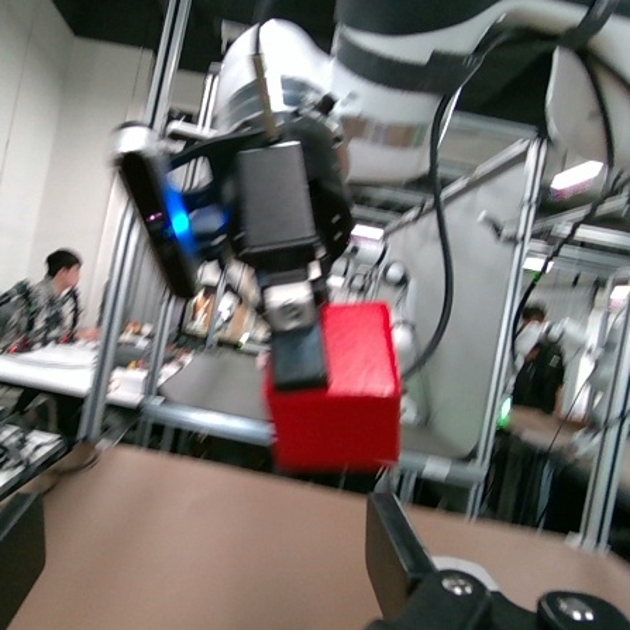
**Question:** What's the horizontal offset of the red block @ [336, 384] from the tool tip in this view? Use cm.
**Answer:** right: 6.6

**Question:** Camera distance of the red block @ [336, 384]? Use cm. Leave out the unit.
**Answer:** 32.6

